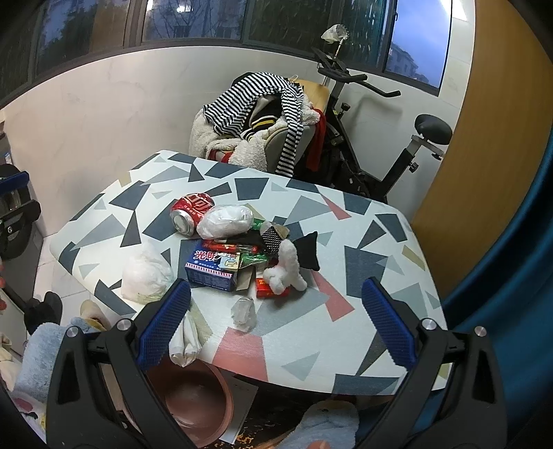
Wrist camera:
**Which object has the greater depth, the white plush toy @ (284, 269) or the spot at (152, 77)? Answer in a sentence.**
Of the white plush toy @ (284, 269) and the spot at (152, 77), the one farther from the camera is the spot at (152, 77).

**i need the depth for the crushed red can @ (190, 210)
Answer in a sentence.**
In this image, the depth of the crushed red can @ (190, 210) is roughly 423 mm.

**Calculate the distance from the spot at (152, 77) to the white bag @ (147, 276). Answer in a sentence.**
The distance of the spot at (152, 77) from the white bag @ (147, 276) is about 1109 mm.

**Does the camera see the spot at (443, 285) from a shorter distance than the blue box @ (214, 266)?**
No

**How far does the camera sit from the spot at (430, 138)? Answer in a sentence.**
The distance from the camera to the spot at (430, 138) is 692 mm.

**Find out if the white bag @ (147, 276) is farther than 600 mm from the camera**
No

**Give me the depth of the spot at (260, 196). Answer in a sentence.**
From where the picture was taken, the spot at (260, 196) is about 602 mm away.

**Find out if the spot at (440, 179) is farther than 400 mm from the camera**
Yes

